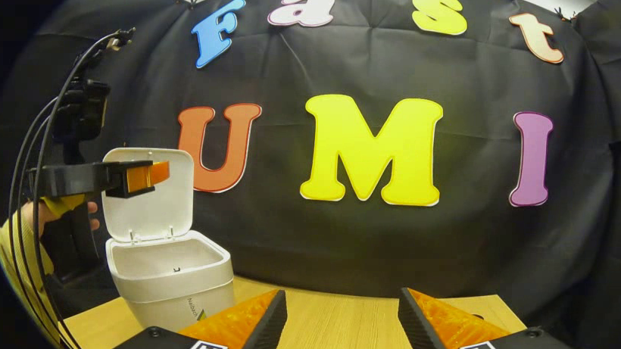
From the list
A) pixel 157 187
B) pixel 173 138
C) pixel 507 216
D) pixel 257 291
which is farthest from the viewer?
pixel 173 138

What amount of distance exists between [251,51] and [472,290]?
1166 millimetres

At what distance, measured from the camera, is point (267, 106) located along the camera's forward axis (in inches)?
27.62

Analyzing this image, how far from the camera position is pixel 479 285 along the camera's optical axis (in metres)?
0.554

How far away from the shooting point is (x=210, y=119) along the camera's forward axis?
2.453 ft

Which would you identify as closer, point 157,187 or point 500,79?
point 157,187

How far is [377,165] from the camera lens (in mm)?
603

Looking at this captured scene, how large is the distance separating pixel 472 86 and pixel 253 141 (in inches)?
26.41

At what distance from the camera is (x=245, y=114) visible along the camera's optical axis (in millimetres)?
709

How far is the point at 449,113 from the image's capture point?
55.6 centimetres

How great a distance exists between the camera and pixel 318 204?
25.34 inches

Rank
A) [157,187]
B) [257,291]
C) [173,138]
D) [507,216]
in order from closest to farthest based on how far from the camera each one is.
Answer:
[157,187] → [507,216] → [257,291] → [173,138]

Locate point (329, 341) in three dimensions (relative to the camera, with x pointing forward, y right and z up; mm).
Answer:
(436, 27, -438)

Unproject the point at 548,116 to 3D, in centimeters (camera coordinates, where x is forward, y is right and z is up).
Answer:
(45.8, 72.5, 22.6)

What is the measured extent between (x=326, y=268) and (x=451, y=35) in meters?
0.917

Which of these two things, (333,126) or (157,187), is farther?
(333,126)

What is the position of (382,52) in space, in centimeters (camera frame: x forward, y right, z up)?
(61.3, 19.6, 41.5)

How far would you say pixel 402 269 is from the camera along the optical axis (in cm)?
60.2

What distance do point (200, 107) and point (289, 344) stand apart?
83.9 cm

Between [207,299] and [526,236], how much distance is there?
83.1 cm

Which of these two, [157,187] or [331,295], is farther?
[331,295]

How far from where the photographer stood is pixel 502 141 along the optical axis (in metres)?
0.512

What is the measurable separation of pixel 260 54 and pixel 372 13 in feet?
1.336
